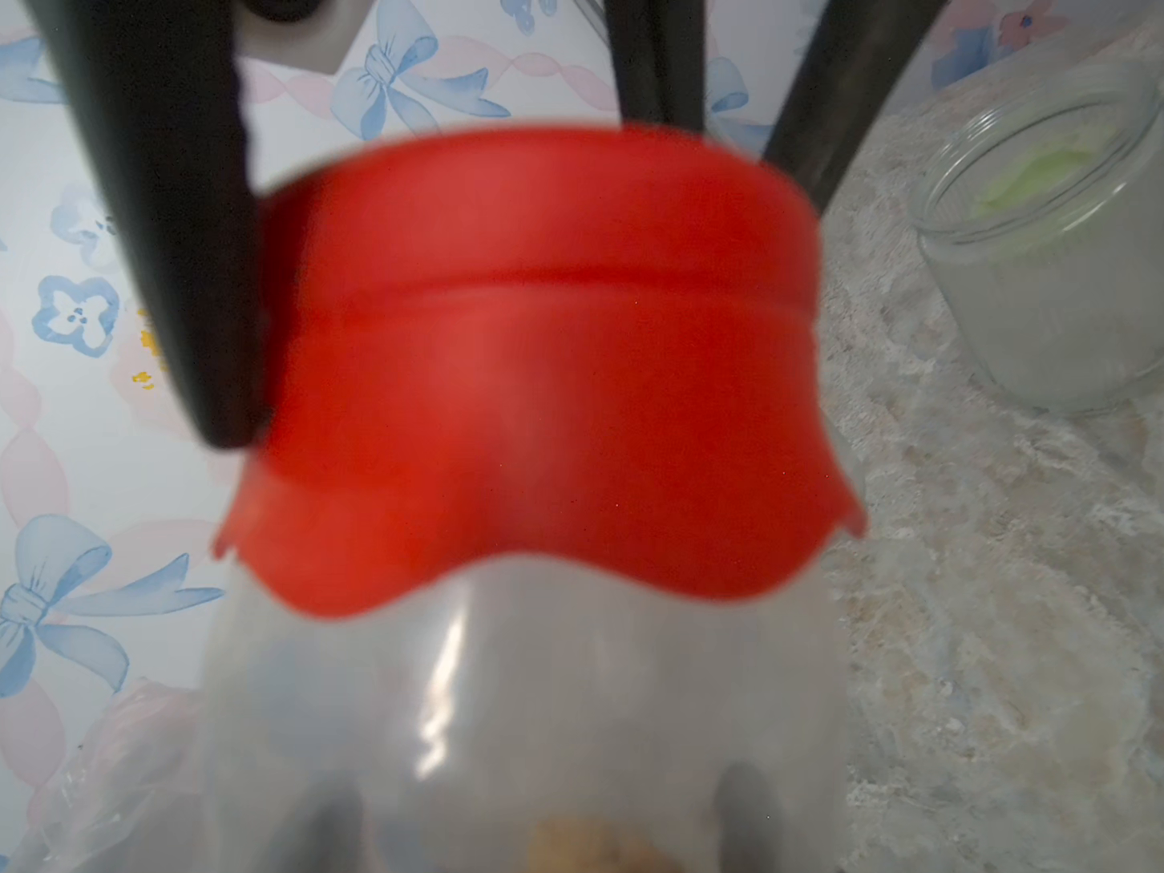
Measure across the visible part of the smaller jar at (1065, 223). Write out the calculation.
Physical size ≈ 13.3 cm
Edges: (1007, 103), (1142, 381)
Apparent size = √((1142 − 1007)² + (381 − 103)²) = 309 px
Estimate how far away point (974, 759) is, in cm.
23.6
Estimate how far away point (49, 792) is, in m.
0.452
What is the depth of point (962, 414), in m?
0.316
